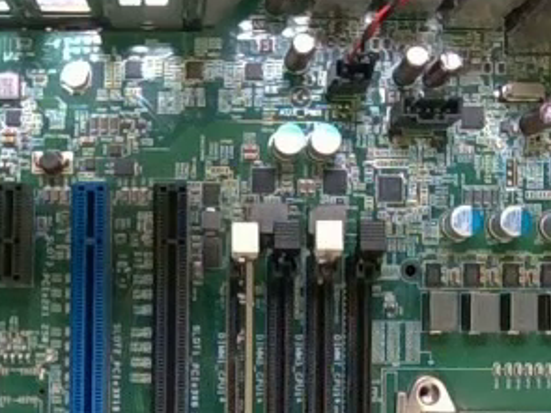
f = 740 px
> What's the depth to the point at (107, 357) (meters)?
0.184 m.
> Give me the depth of the point at (421, 305). Answer in meters.
0.198 m.
> I'd like the distance from the camera to the point at (135, 77). Answer in meters.
0.200 m.
> What's the z-distance of the point at (79, 114) from the camera (meters)?
0.197 m.
> What's the range from the camera to the point at (36, 339) (meters)?
0.186 m.
